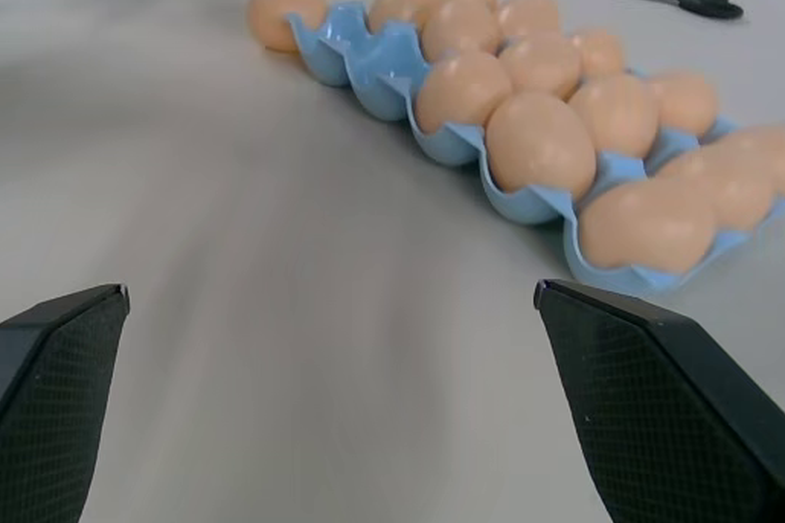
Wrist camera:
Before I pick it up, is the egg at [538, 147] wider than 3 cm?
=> yes
